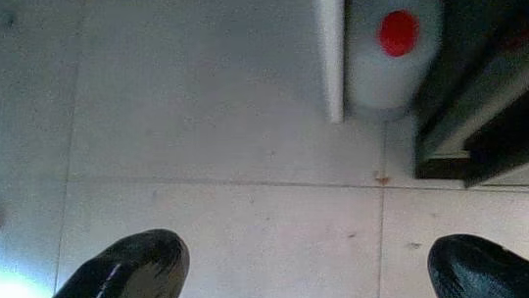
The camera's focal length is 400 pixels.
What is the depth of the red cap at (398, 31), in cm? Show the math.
Real size ≈ 5.2 cm
Edge pixels: (398, 10), (398, 57)
Apparent size = 57 − 10 = 47 px
Distance = focal length × real size / apparent size = 400 × 5.2 / 47 = 44.3 cm
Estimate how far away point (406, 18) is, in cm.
45.2
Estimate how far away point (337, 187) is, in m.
0.682
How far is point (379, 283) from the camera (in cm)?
65.3
